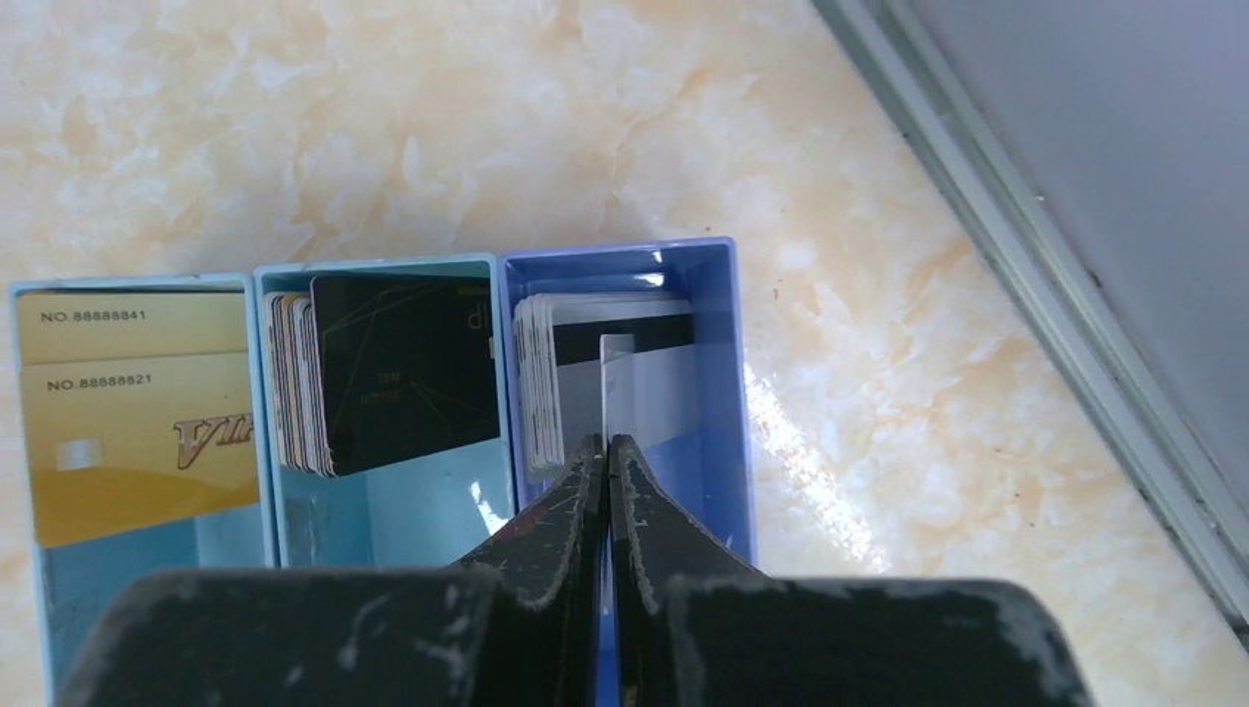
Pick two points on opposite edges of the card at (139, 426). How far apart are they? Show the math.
Physical size ≈ 5.3 cm
Edge pixels: (133, 360), (148, 524)
Size in the image = √((148 - 133)² + (524 - 360)²) = 165 px
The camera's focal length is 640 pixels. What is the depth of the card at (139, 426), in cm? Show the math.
Depth = focal length · physical size / size in the image = 640 · 5.3 / 165 = 20.6 cm
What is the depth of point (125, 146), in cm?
25.8
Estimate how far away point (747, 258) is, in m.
0.273
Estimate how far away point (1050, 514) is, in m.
0.285
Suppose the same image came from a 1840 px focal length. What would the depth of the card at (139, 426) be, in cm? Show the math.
Depth = focal length · physical size / size in the image = 1840 · 5.3 / 165 = 59.1 cm
